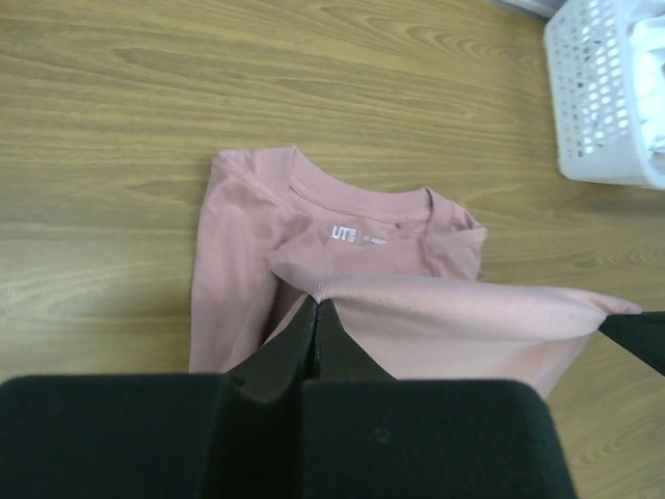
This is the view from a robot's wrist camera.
What's the z-distance of the spot at [181, 349] from the camera? Measure in meters.
The camera is 0.271 metres from the spot at [181, 349].

please estimate depth for the spot at [15, 290]
Measure in meters.
0.234 metres.

What's the as-the-crow-flies distance from the spot at [181, 349] to the spot at [49, 143]? Measure in meters.
My estimate is 0.153 metres.

Find the real distance, not the image one, between the spot at [400, 64] and the spot at [153, 28]. Measure in meters.
About 0.216 metres apart.

Give the depth of the spot at [153, 28] relative to the camera. Measure in meters.
Roughly 0.285 metres from the viewpoint.

Depth estimate for the spot at [513, 344], please. Measure in meters.
Estimated at 0.225 metres.

In this picture, how far from the camera is the spot at [578, 114]? Measure in meters.
Its depth is about 0.439 metres.

